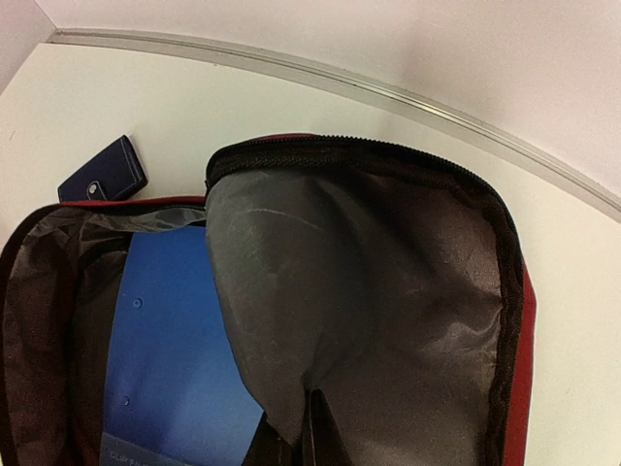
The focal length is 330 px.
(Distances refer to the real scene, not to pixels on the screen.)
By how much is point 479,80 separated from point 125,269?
0.38m

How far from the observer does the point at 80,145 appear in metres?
0.35

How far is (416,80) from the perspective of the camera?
32.3 cm

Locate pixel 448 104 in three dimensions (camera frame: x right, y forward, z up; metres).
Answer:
(0.162, 0.331, 0.145)

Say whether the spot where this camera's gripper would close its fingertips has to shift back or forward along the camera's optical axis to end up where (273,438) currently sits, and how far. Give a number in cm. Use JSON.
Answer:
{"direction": "back", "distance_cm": 2.8}

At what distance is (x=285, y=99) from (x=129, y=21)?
33.2 centimetres

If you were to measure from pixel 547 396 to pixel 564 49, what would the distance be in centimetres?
31.3

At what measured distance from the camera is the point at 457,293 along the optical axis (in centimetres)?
21.7

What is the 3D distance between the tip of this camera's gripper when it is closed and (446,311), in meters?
0.16

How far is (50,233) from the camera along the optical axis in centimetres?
23.5

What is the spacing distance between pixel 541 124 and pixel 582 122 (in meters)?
0.05

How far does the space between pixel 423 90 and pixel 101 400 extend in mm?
447

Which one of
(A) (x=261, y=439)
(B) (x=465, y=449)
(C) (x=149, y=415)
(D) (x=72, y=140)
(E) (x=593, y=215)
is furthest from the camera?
(D) (x=72, y=140)

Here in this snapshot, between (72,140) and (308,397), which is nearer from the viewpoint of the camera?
(308,397)

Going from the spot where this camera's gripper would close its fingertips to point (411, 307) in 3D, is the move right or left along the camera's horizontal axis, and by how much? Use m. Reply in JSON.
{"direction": "right", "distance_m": 0.071}

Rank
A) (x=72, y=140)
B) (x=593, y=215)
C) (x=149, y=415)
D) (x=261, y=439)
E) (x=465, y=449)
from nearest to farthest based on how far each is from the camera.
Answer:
(x=261, y=439) < (x=465, y=449) < (x=149, y=415) < (x=593, y=215) < (x=72, y=140)

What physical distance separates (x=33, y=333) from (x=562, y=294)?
49.2 cm

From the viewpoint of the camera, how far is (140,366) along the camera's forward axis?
243mm

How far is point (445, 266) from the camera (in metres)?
0.22

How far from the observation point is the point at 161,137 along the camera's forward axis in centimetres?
33.9

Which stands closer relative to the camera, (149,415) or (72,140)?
(149,415)

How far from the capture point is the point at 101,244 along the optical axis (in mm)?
270

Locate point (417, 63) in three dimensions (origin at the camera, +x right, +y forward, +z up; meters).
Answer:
(0.118, 0.302, 0.176)

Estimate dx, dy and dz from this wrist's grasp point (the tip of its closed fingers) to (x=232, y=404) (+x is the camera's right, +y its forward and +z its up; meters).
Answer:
(-0.057, 0.138, -0.080)

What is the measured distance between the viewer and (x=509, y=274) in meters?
0.21

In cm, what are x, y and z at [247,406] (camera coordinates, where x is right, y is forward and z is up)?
(-4.3, 23.1, -13.2)

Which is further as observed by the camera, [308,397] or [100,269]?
[100,269]
